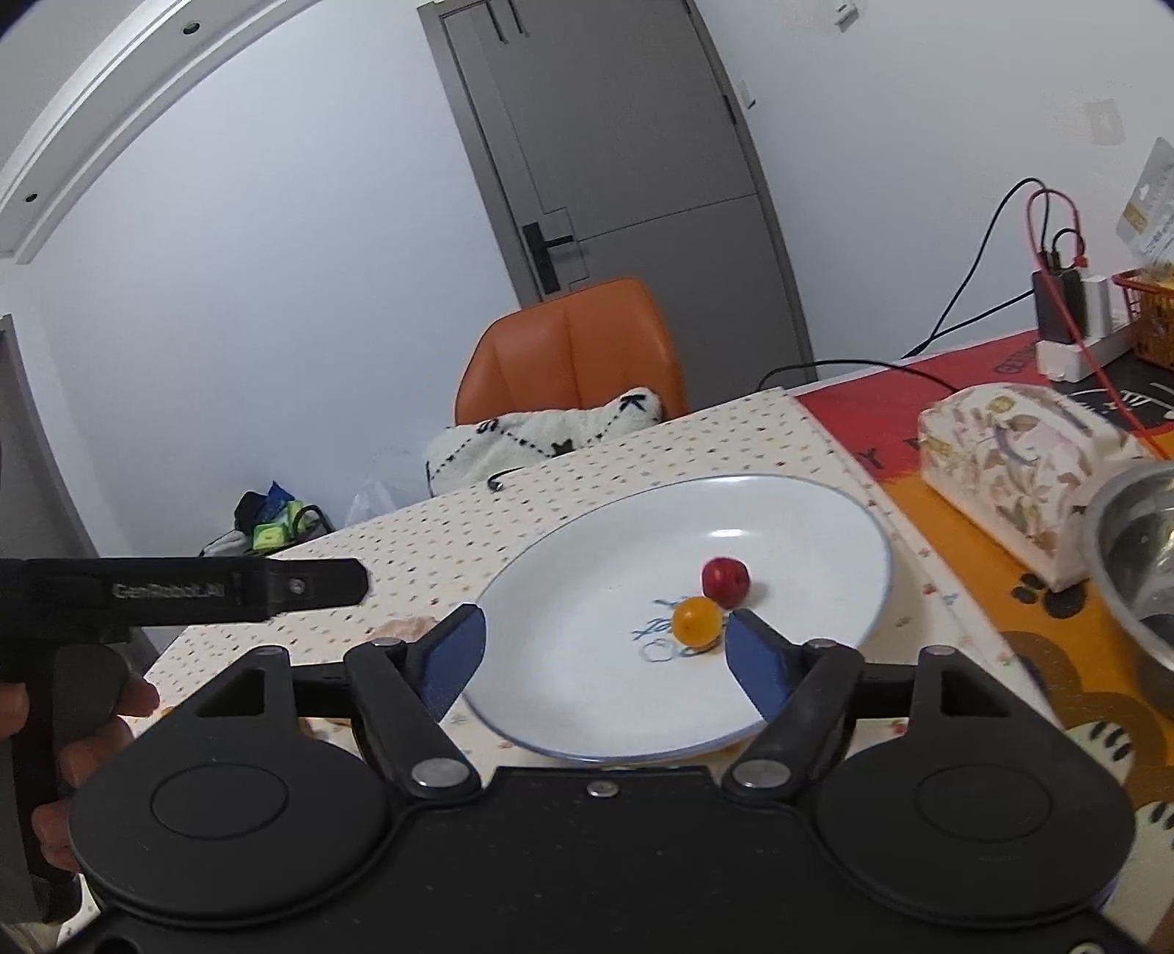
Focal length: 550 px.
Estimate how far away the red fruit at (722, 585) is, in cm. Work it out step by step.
Actual size ≈ 2.4 cm
Opposite edges: (712, 599), (740, 561)
Apparent size = √((740 - 712)² + (599 - 561)²) = 47 px
Distance from the camera = focal length · actual size / apparent size = 550 · 2.4 / 47 = 28.1 cm
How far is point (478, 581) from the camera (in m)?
0.399
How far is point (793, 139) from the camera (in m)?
1.217
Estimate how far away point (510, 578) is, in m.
0.307
